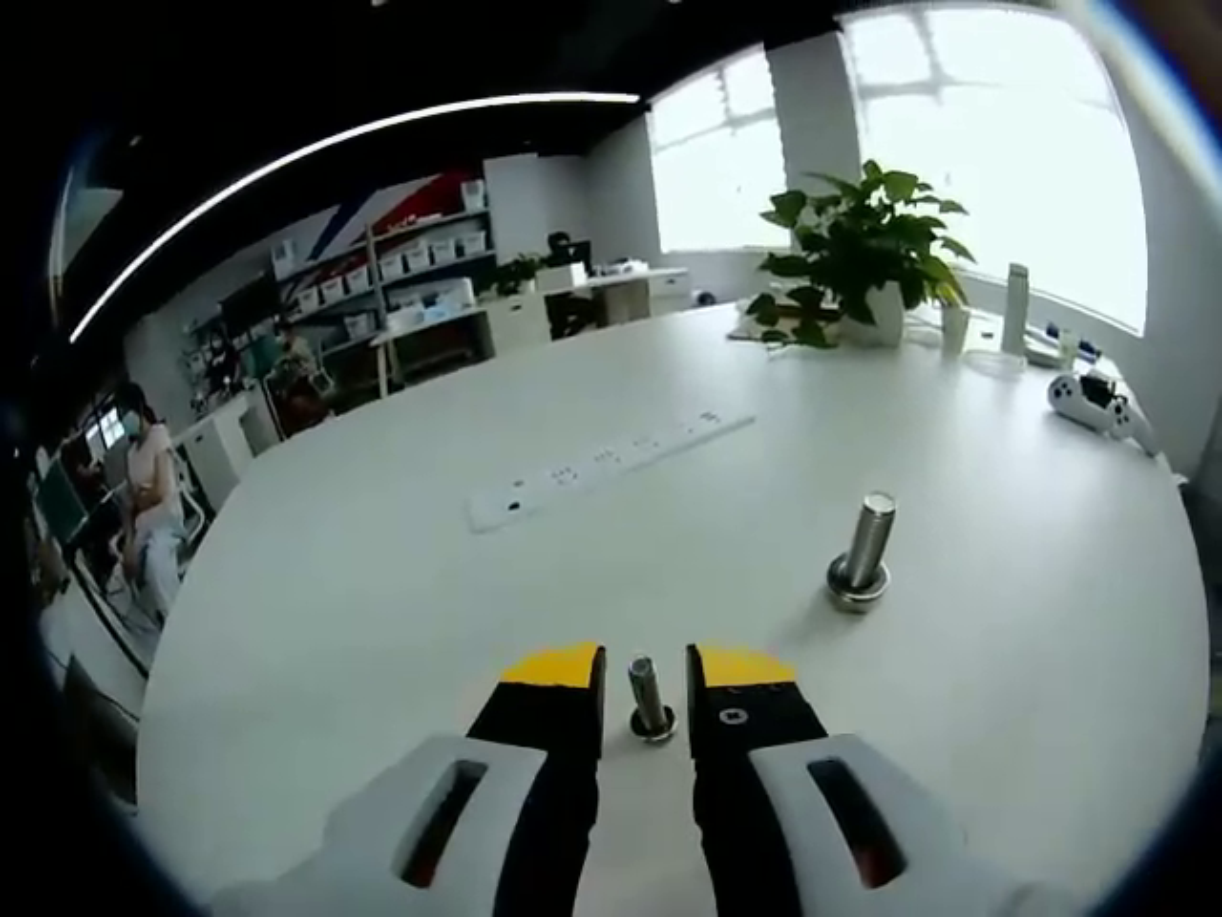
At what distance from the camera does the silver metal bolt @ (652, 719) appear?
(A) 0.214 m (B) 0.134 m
B
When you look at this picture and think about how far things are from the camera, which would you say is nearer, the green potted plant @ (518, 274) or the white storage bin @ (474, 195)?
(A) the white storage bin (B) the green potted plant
B
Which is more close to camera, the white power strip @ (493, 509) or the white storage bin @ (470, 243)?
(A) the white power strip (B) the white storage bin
A
